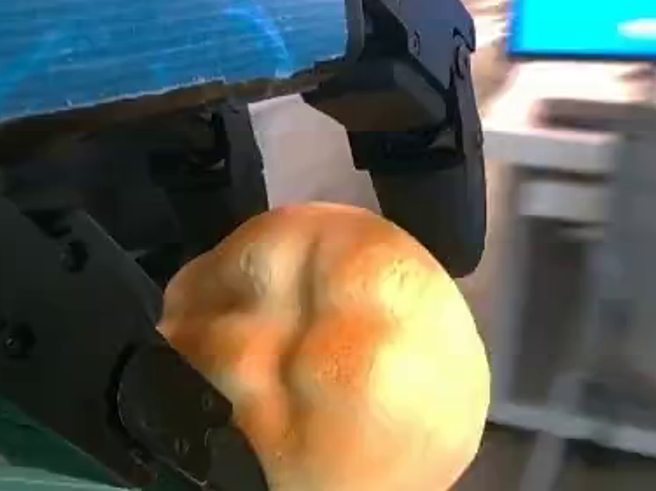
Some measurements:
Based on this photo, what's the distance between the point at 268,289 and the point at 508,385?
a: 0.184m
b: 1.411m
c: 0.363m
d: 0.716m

b: 1.411m

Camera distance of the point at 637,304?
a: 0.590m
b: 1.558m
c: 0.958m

c: 0.958m

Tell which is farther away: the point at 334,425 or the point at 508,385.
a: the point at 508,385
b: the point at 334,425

a: the point at 508,385

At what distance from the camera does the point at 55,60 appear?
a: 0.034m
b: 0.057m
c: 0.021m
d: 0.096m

b: 0.057m

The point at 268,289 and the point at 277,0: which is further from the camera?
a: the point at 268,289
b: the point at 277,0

a: the point at 268,289

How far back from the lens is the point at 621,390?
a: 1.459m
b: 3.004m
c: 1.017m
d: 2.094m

c: 1.017m

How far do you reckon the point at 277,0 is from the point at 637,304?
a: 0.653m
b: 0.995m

b: 0.995m

